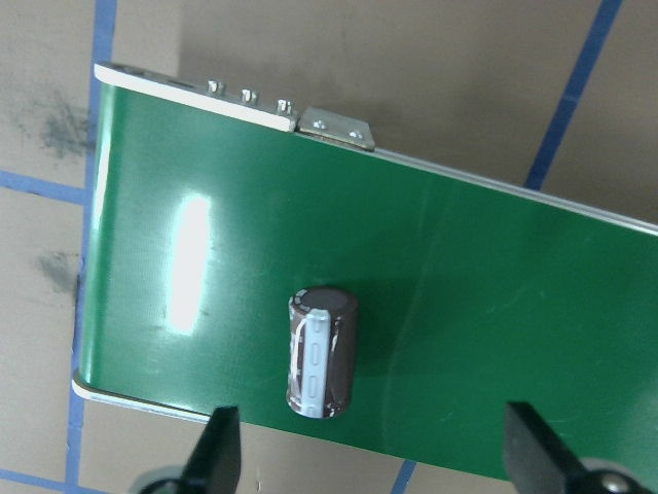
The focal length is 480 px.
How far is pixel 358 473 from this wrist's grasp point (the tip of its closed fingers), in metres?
0.221

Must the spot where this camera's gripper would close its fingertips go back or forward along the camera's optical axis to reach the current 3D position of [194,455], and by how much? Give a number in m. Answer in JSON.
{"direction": "back", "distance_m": 0.042}

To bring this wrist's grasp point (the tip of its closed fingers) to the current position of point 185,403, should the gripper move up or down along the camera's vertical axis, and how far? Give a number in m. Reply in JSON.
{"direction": "down", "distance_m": 0.021}

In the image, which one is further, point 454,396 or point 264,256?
point 454,396

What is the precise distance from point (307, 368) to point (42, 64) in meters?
0.211

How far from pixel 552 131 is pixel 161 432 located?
0.322 m

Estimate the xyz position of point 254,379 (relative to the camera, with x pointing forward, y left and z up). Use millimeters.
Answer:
(235, 39, -66)

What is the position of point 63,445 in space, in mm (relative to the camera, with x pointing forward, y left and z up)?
(347, 198, -146)

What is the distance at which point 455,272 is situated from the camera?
0.700ft

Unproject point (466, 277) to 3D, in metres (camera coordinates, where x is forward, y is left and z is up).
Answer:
(0.214, -0.060, -0.014)

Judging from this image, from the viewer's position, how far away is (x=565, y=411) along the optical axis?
23.9cm

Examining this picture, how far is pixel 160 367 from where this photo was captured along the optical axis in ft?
0.764

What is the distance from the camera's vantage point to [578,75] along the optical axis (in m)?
0.247

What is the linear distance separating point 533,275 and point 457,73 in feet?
0.365

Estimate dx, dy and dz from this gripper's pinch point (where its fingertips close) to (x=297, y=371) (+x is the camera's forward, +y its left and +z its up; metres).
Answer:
(0.046, 0.027, 0.004)

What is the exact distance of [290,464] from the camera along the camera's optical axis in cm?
34.9

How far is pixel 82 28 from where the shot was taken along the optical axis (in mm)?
243

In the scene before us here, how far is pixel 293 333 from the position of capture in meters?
0.205

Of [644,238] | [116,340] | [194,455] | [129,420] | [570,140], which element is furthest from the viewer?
[129,420]

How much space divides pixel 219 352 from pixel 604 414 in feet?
0.640

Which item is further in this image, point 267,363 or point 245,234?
point 267,363

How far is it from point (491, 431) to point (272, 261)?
143mm

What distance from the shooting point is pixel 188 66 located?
24.9 cm

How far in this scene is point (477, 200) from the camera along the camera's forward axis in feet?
0.659

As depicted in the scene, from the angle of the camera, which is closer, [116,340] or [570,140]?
[116,340]

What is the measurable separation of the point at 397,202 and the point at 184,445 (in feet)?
0.837

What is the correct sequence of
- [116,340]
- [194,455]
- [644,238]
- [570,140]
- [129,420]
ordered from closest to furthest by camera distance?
[194,455]
[644,238]
[116,340]
[570,140]
[129,420]
